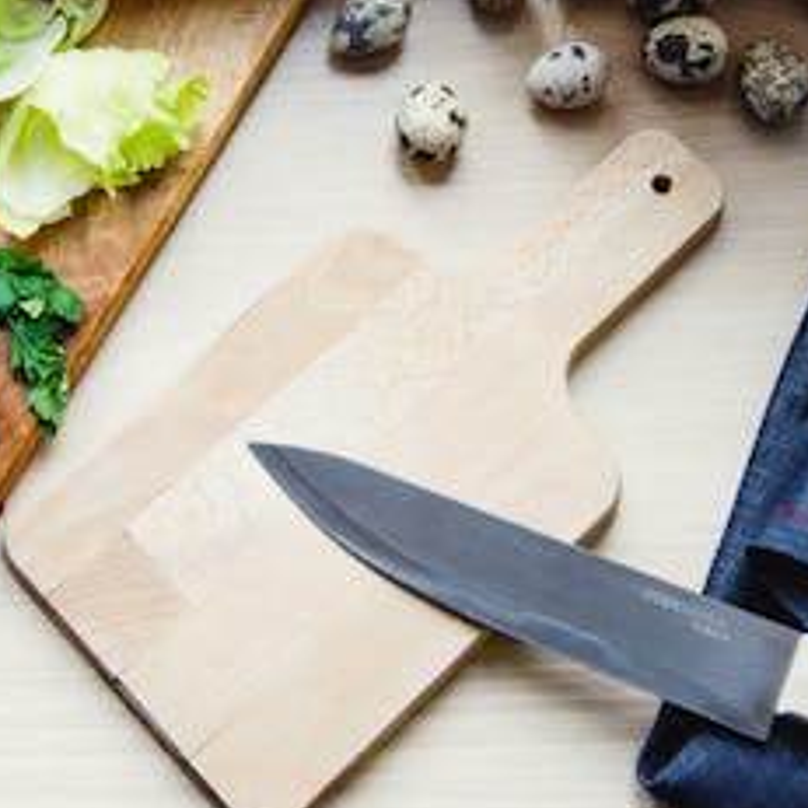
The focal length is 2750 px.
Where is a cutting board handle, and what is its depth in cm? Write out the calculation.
Pixel: (610, 239)
Opposite edges: (522, 320), (694, 155)
Span in pixels = sqrt((694 - 522)**2 + (320 - 155)**2) = 238 px
True span ~ 9.8 cm
Distance = focal length * true span / span in pixels = 2750 * 9.8 / 238 = 113.2 cm
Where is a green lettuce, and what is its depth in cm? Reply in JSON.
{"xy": [85, 131], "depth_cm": 111.4}
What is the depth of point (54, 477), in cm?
113.1
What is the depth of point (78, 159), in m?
1.129
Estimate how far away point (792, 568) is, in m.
1.085
